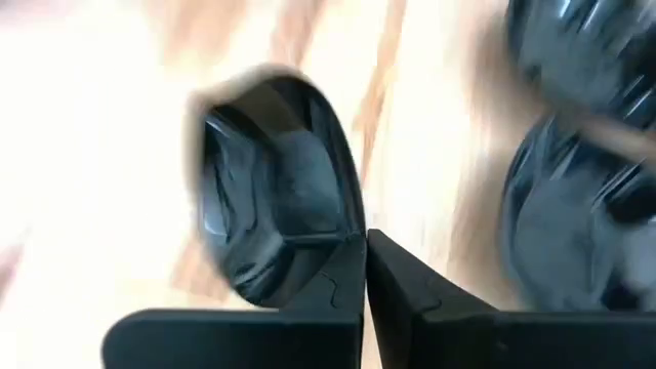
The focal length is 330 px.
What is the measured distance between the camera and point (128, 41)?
18.7 cm

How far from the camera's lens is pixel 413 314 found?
60 millimetres

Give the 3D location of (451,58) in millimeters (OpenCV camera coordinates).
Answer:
(70, -73, 189)

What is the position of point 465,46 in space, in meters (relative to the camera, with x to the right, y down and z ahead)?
(0.080, -0.081, 0.192)

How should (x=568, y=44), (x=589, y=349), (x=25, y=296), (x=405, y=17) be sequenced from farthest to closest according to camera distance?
(x=405, y=17)
(x=568, y=44)
(x=25, y=296)
(x=589, y=349)

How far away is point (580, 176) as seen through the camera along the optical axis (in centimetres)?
14.4

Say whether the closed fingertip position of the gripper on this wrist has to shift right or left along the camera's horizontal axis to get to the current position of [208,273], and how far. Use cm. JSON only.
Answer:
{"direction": "left", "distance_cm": 6.5}

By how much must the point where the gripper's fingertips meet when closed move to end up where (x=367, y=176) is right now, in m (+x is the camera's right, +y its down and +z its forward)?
(0.009, -0.023, 0.057)

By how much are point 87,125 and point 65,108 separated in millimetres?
17

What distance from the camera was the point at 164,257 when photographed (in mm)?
151

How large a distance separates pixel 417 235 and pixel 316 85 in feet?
0.31

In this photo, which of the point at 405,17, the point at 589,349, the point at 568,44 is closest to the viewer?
the point at 589,349

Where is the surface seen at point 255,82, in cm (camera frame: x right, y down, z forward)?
(-4.0, -5.6, 17.9)

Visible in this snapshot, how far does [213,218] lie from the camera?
0.15m

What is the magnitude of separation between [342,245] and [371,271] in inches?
0.41

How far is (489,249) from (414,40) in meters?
0.12

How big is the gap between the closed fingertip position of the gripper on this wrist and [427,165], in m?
0.08

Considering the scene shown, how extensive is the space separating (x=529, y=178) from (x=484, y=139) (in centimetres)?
3.3

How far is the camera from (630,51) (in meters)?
0.16

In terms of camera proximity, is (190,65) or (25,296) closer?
(25,296)

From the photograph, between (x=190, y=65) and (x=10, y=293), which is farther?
(x=190, y=65)

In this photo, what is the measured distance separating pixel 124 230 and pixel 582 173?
0.21 meters

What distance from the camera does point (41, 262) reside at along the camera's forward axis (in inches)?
5.88

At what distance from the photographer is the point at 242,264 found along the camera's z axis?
145 mm

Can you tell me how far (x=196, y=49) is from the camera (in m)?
0.19

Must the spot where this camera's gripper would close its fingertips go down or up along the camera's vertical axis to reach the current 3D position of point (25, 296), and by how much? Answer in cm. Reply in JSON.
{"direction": "down", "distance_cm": 3.0}

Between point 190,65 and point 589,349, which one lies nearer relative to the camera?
point 589,349
